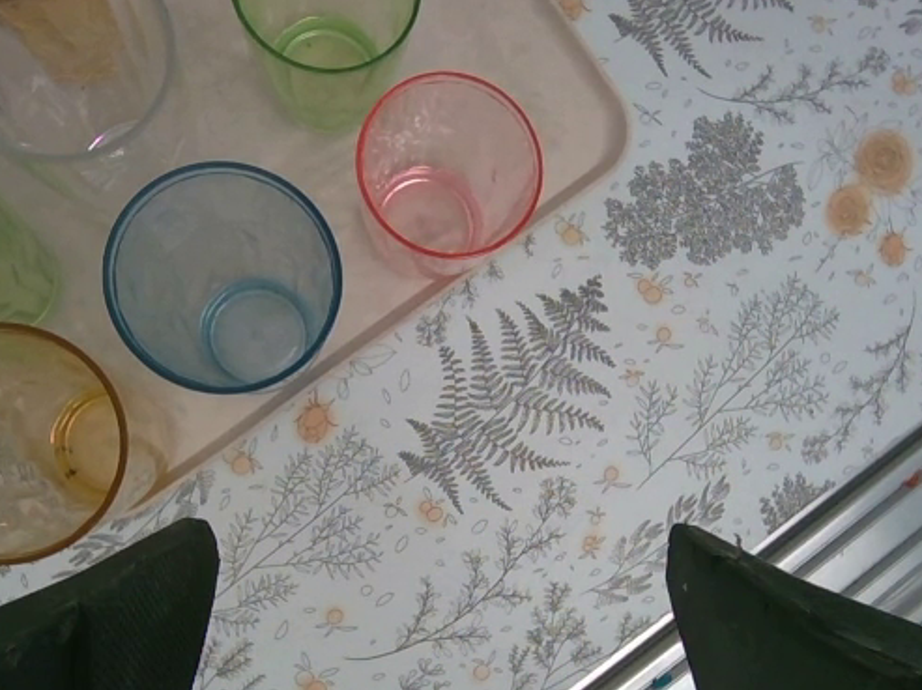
1. Compute the distance along the gripper's forward axis from the finger tips to the tray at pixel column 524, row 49.
364 millimetres
2. What is the projected distance from the fingertips to the translucent pink plastic tumbler along the approach direction?
292 millimetres
3. If the gripper were to line up with the tray, would it shift left or right?
right
4. Determine the left-right offset of the translucent pink plastic tumbler from the fingertips.
right by 4 millimetres
